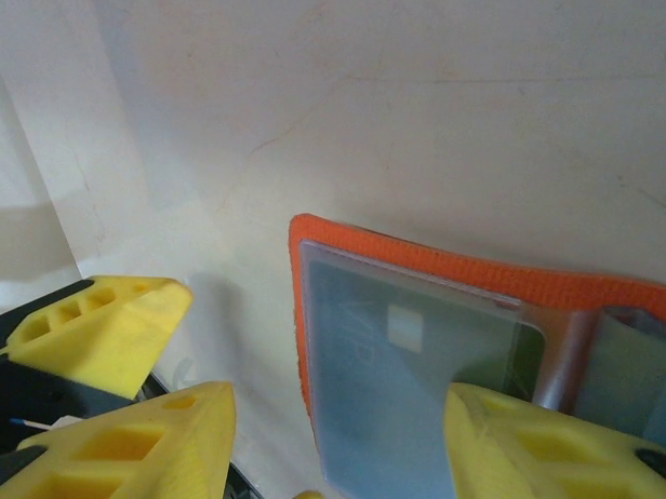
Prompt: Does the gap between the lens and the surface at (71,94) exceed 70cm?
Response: Nope.

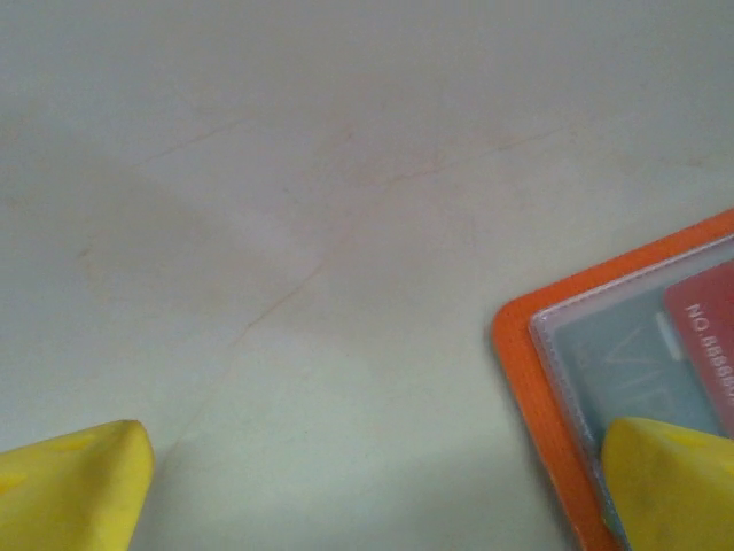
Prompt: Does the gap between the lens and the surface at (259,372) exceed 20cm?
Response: Nope.

